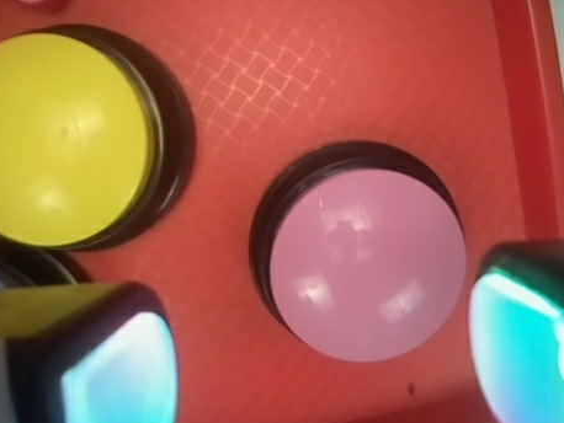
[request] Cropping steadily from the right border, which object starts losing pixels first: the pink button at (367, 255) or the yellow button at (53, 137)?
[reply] the pink button
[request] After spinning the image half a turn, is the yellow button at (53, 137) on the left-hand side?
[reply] no
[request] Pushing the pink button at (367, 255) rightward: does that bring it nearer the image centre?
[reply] no
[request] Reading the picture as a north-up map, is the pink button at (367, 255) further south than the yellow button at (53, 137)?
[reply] yes
